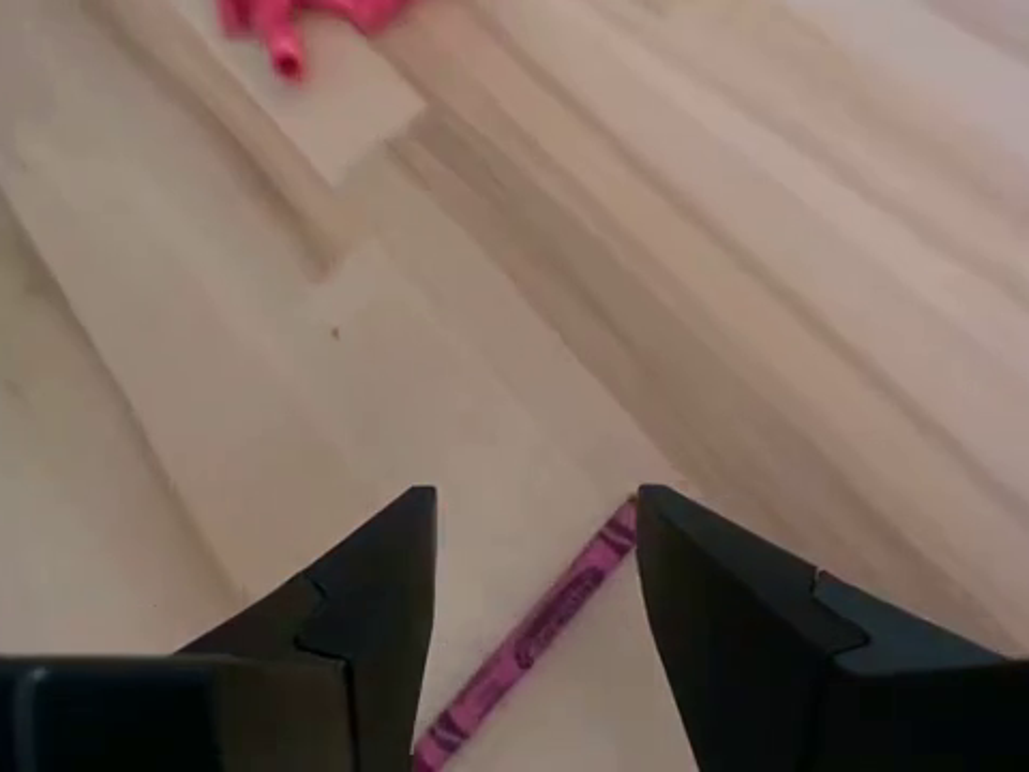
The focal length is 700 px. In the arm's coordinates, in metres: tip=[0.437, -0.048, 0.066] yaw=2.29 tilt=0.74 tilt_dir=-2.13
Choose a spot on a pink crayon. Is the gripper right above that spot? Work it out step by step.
Pink crayon: pixel (607, 547)
Spot straight below the gripper: (590, 558)
Gap right in the picture ≈ 0.005 m
Gap up in the picture ≈ 0.002 m
Picture right, in the arm's axes = (cos(yaw), sin(yaw)) = (cos(2.29), sin(2.29)) = (-0.659, 0.752)
Picture up, in the arm's axes = (-sin(yaw), cos(yaw)) = (-0.752, -0.659)
Move = gap right × picture right + gap up × picture up = 0.005 × (-0.659, 0.752) + 0.002 × (-0.752, -0.659) = (-0.005, 0.002) m
New position = tip + move = (0.437, -0.048) + (-0.005, 0.002) = (0.432, -0.046) m
Length of the move = √((-0.005)² + 0.002²) = 0.005 m
Lined up (within 0.02 m)? 0.005 < 0.02, so yes
